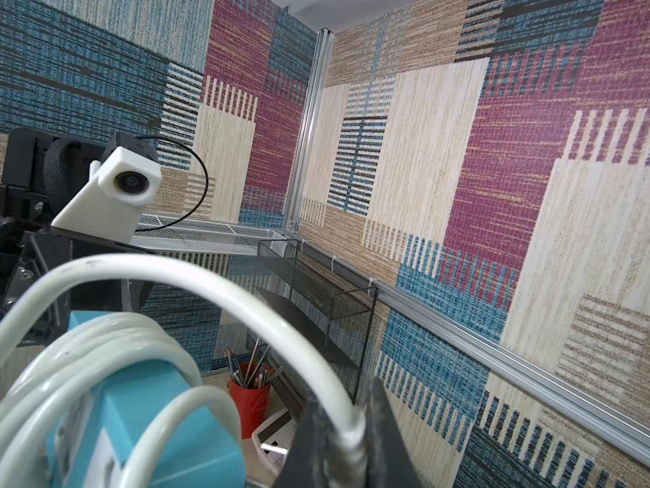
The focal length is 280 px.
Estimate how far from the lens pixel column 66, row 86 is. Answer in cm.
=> About 55.8 centimetres
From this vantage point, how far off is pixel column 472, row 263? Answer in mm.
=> About 471 millimetres
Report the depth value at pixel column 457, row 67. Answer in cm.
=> About 49.2 centimetres
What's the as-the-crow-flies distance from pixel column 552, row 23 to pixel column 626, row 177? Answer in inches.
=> About 9.1 inches
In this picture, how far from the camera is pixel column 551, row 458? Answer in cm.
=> About 38.2 centimetres
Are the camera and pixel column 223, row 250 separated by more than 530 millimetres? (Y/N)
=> Y
